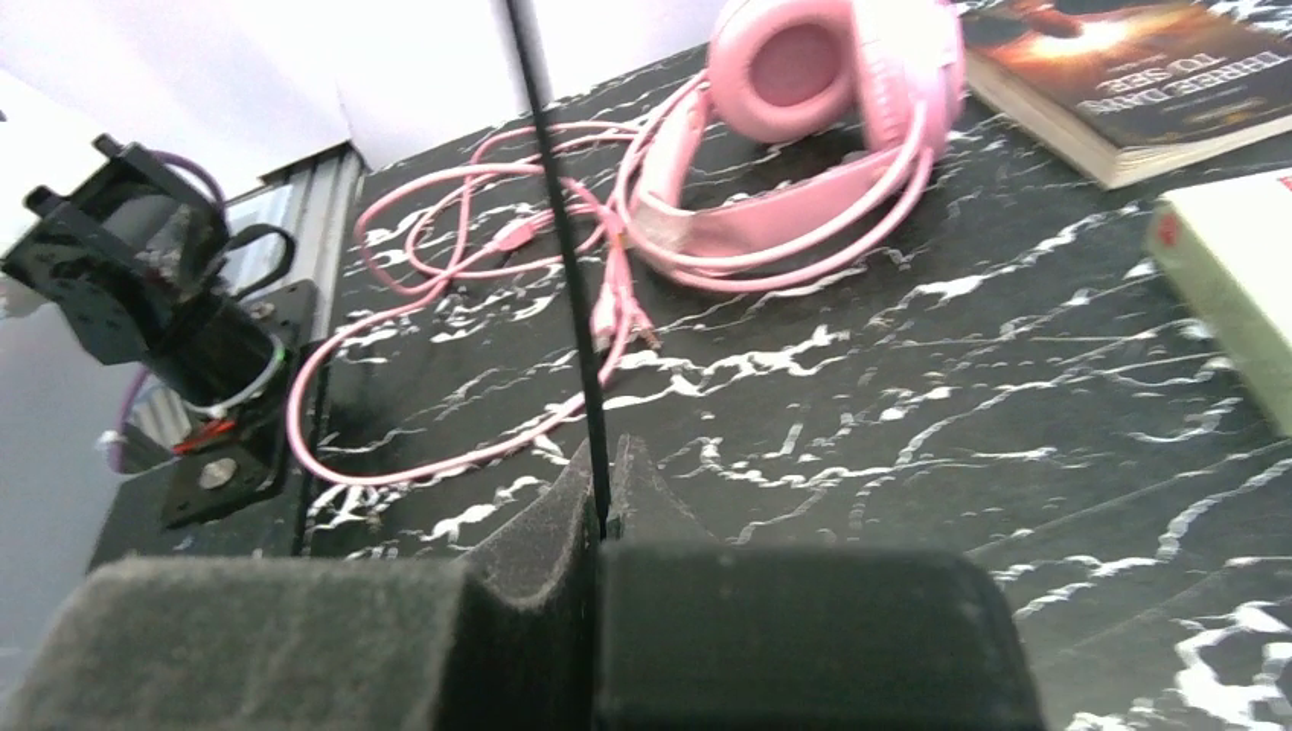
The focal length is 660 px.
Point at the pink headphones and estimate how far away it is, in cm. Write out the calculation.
Location: (809, 57)
Endpoints: (633, 146), (943, 146)
Span in the image = 943 - 633 = 310 px
Physical span ≈ 18.8 cm
Depth = focal length * physical span / span in the image = 660 * 18.8 / 310 = 40.0 cm
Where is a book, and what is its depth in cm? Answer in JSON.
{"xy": [1141, 82], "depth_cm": 37.3}
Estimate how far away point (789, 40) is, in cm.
39.4
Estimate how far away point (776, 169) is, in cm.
43.2
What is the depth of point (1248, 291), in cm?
24.4
